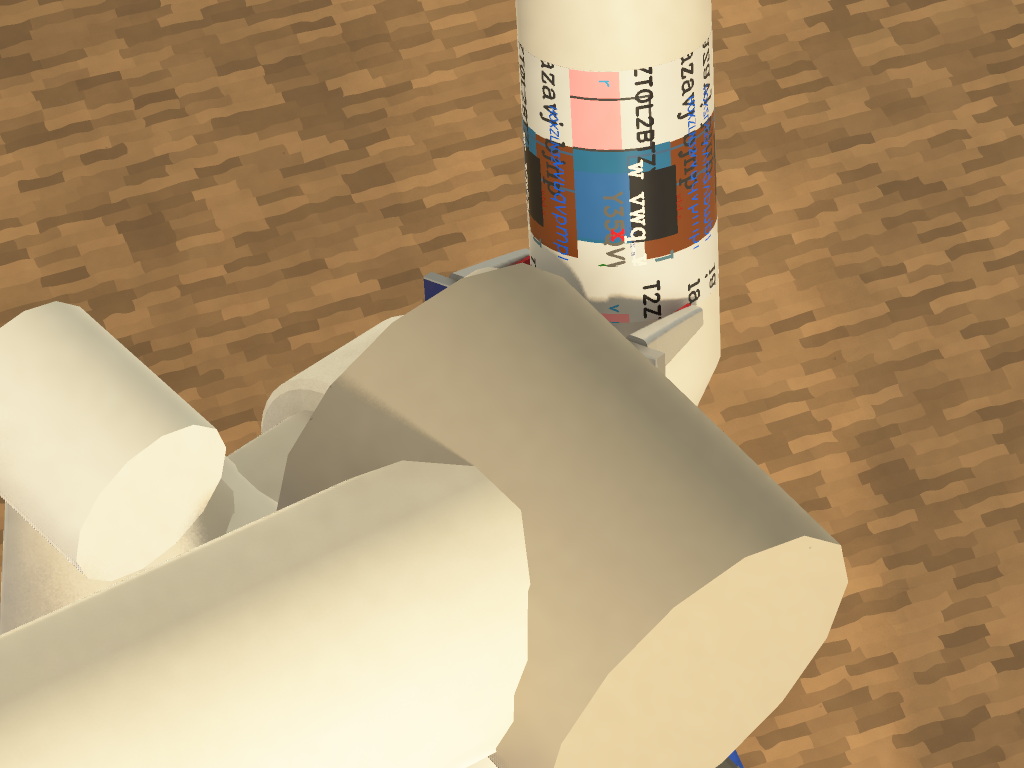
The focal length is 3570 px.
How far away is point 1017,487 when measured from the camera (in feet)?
9.803

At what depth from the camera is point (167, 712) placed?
2.795ft

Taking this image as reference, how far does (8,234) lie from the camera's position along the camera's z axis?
3.131 metres

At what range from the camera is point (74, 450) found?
1.177 metres

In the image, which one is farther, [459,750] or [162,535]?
[162,535]

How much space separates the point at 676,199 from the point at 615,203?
0.025 metres

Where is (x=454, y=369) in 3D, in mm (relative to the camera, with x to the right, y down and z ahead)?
(-15, -4, 942)

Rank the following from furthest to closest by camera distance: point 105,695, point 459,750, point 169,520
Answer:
point 169,520, point 459,750, point 105,695

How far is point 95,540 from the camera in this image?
3.893 ft

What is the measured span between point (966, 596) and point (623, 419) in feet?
6.638

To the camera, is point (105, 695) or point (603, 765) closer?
point (105, 695)

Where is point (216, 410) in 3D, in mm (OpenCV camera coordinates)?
(-250, 22, 3021)

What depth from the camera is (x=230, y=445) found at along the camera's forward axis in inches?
118.12

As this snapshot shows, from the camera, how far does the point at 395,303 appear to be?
309.2cm

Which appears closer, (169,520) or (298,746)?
(298,746)

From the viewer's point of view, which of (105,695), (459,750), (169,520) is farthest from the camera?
(169,520)

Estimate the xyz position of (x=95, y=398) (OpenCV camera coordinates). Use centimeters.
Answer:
(-13.8, 0.5, 118.5)

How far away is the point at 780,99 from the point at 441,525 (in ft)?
7.743

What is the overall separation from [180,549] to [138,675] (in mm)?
384

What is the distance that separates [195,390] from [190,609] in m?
2.170

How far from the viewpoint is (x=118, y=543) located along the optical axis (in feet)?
3.935

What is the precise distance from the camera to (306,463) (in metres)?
0.956

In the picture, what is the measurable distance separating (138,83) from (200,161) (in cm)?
11.0
